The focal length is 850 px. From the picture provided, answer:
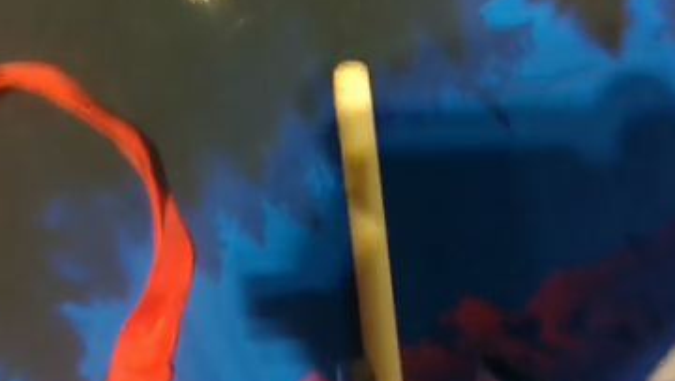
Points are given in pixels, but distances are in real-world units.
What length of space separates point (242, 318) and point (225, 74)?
0.106 meters

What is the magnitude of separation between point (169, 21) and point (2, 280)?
0.433 feet

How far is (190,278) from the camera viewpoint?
362mm

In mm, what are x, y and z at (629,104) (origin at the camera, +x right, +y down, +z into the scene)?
(124, -37, 373)

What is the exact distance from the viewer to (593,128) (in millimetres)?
373

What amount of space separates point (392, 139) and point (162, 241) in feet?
0.352

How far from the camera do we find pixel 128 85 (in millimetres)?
349

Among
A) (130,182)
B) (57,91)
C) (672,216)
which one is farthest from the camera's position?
(672,216)

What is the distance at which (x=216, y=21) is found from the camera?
0.350 meters

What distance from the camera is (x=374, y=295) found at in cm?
37.3

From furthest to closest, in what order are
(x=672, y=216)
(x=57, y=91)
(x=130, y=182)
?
(x=672, y=216) > (x=130, y=182) > (x=57, y=91)

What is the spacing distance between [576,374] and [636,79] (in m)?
0.132

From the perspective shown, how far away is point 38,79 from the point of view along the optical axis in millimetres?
333

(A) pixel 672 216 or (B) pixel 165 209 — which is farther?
(A) pixel 672 216

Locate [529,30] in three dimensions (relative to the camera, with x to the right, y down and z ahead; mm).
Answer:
(81, -67, 364)

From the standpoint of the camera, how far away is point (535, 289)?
1.252ft

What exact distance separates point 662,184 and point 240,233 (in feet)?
0.606

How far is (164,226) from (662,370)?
232mm

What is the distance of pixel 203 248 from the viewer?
1.192ft

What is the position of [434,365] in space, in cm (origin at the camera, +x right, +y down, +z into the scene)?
(4.3, 7.8, 38.2)

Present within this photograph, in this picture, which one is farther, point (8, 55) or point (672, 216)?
point (672, 216)

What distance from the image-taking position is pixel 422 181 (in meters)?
0.369

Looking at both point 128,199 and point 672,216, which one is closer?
point 128,199
